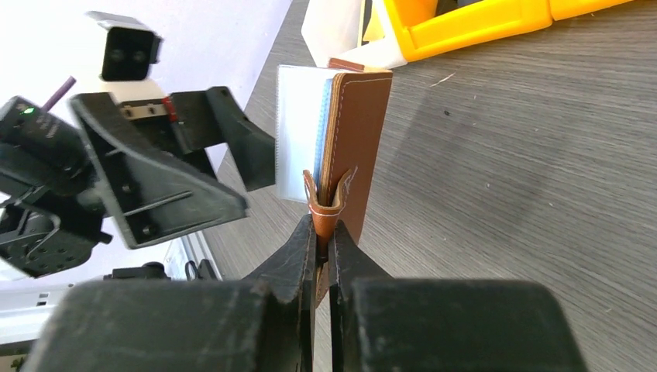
### What depth would a depth sensor at the camera report for the surface at [64, 242]? (Unit: millimeters) Just the number.
293

### What depth would a depth sensor at the camera report for the surface at [256, 48]? (Unit: millimeters) Just the number.
687

### What depth would a depth sensor at the camera report for the surface at [432, 153]? (Unit: millimeters) Just the number.
295

### What depth would a depth sensor at the camera report for the surface at [430, 275]? (Unit: millimeters) Just the number.
266

### What depth would a depth sensor at the camera report for the surface at [158, 269]? (Unit: millimeters) Just the number.
480

### What depth would a depth sensor at the camera report for the surface at [65, 216]? (Unit: millimeters) Just the number.
286

### What's the length of the vector from the surface at [430, 275] to the surface at [64, 242]? (Unit: millimeters) Just the number.
316

### How far from the camera would you say the surface at [184, 356] is? (Unit: millimeters) Just the number.
30

